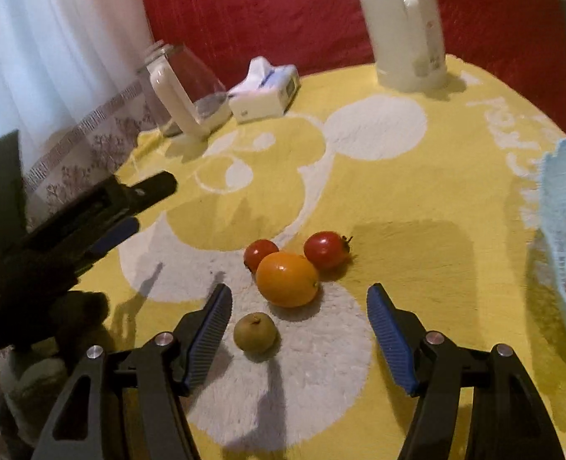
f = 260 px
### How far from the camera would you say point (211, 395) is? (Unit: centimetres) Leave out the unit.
15.0

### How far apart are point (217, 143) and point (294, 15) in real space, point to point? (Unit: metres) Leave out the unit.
0.657

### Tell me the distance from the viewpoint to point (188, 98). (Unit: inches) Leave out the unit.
14.7

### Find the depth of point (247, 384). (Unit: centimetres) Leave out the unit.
14.9

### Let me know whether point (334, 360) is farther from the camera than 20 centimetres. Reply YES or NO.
NO

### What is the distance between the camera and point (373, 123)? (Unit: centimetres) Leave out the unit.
28.3

